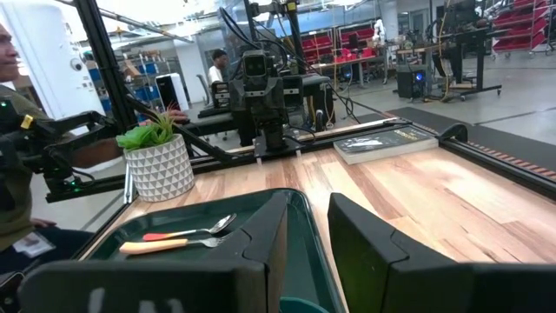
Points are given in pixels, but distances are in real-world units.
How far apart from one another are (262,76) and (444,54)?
5.438m

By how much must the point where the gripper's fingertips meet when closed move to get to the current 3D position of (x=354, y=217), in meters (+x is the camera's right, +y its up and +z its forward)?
(0.010, 0.002, -0.027)

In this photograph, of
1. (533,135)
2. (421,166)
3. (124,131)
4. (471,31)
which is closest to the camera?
(421,166)

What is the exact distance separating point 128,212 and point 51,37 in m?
3.793

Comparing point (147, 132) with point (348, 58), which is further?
point (348, 58)

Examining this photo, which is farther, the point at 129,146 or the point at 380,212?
the point at 129,146

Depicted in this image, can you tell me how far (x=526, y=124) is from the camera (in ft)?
10.525

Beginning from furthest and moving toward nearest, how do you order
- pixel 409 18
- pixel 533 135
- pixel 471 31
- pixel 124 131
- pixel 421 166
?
pixel 409 18 → pixel 471 31 → pixel 533 135 → pixel 124 131 → pixel 421 166

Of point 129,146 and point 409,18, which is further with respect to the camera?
point 409,18

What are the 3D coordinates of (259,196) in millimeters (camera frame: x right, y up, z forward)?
(-44, -67, 523)

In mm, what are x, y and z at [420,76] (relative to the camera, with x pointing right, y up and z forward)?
(2490, 1493, 5044)

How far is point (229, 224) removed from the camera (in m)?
0.485

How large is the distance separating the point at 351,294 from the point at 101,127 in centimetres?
78.3

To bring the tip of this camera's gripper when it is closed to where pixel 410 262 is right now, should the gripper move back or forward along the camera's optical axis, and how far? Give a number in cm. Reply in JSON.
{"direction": "back", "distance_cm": 5.1}

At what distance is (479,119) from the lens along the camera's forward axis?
362.9 centimetres

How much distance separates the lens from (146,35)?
16.019ft

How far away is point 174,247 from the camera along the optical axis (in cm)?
44.1

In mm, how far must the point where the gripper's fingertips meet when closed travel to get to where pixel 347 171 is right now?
519

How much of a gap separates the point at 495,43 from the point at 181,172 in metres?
6.372

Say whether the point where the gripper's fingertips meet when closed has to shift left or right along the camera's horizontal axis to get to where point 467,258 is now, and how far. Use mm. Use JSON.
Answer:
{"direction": "right", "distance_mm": 203}

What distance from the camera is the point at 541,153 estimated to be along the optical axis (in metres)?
2.514

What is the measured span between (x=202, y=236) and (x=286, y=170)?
0.907 ft

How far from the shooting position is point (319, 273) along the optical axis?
32.7 centimetres

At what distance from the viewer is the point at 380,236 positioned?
70 mm

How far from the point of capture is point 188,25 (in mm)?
4909

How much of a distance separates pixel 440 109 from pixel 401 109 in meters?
0.609

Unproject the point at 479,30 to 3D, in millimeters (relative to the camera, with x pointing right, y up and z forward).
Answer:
(3248, 2124, 4587)
